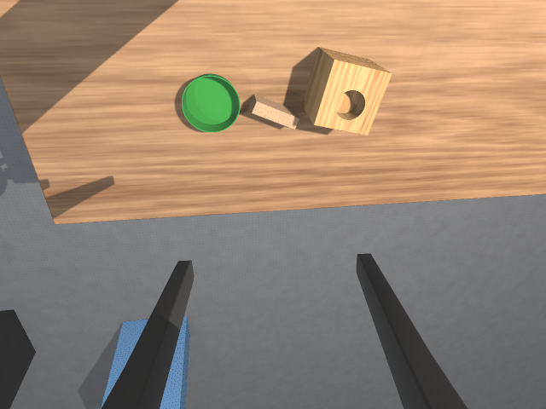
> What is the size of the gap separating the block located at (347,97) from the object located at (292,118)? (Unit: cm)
0.9
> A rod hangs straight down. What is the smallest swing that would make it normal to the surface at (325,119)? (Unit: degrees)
0
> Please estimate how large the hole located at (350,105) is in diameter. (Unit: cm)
3.1
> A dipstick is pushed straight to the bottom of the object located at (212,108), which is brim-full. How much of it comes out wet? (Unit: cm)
1.7
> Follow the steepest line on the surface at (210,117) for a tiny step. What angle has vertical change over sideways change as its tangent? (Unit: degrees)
0
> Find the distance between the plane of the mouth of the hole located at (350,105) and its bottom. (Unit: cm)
2.1
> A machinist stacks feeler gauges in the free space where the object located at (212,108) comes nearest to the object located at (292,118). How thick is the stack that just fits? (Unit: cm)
1.2
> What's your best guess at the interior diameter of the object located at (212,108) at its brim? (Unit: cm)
6.2
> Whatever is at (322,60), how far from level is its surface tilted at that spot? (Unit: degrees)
90
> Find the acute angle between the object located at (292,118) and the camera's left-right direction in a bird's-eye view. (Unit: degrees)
24
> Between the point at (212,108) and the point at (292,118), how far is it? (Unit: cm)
9.4
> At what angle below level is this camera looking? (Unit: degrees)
56
